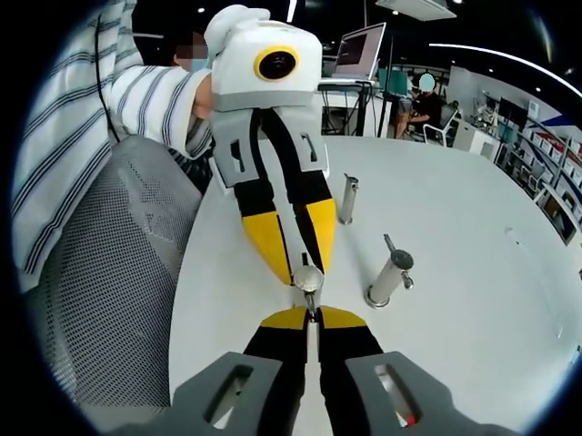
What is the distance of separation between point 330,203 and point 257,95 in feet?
0.293

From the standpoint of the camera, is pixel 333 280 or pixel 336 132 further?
pixel 336 132

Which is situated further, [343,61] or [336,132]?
[336,132]

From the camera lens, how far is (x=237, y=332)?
143 mm

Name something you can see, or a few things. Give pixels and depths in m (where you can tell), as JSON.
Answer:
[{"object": "mesh chair", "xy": [101, 272]}, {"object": "held pin", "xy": [309, 277], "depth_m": 0.115}, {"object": "thin cotter pin", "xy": [310, 303]}]

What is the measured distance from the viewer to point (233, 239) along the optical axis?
0.738 ft

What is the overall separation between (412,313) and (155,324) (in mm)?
270

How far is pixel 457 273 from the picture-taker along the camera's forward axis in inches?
7.11

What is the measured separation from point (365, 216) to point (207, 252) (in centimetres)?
20.9

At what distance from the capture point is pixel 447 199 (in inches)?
11.76

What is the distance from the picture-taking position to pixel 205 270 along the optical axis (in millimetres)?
190

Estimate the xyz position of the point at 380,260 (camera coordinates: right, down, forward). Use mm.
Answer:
(87, 43, 203)

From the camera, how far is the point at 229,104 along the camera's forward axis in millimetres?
106

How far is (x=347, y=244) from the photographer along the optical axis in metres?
0.220

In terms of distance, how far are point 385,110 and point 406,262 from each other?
189.4 cm

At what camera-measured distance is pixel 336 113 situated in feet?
7.011

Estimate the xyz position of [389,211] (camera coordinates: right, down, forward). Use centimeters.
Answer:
(12.8, -1.7, 26.6)

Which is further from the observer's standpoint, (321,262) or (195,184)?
(195,184)
